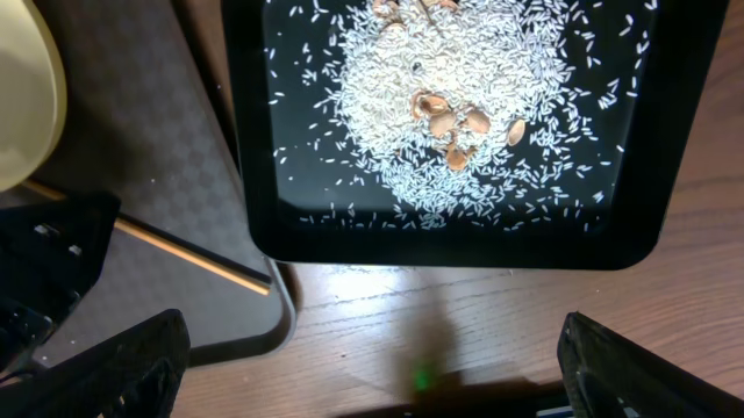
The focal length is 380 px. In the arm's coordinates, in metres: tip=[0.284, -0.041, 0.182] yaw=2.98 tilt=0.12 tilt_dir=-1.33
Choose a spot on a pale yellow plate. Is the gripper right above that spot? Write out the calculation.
Pale yellow plate: at (31, 73)
Where the gripper would land: (382, 172)
Offset right in the image ≈ -0.251 m
Offset up in the image ≈ 0.068 m
Image right, in the arm's axes = (cos(yaw), sin(yaw)) = (cos(2.98), sin(2.98)) = (-0.987, 0.161)
Image up, in the arm's axes = (-sin(yaw), cos(yaw)) = (-0.161, -0.987)
Move = offset right × image right + offset up × image up = -0.251 × (-0.987, 0.161) + 0.068 × (-0.161, -0.987) = (0.237, -0.108) m
Goal = tip + move = (0.284, -0.041) + (0.237, -0.108) = (0.521, -0.149) m
Length of the move = √(0.237² + (-0.108)²) = 0.260 m
Lined up (within 0.02 m)? 0.260 ≥ 0.02, so no
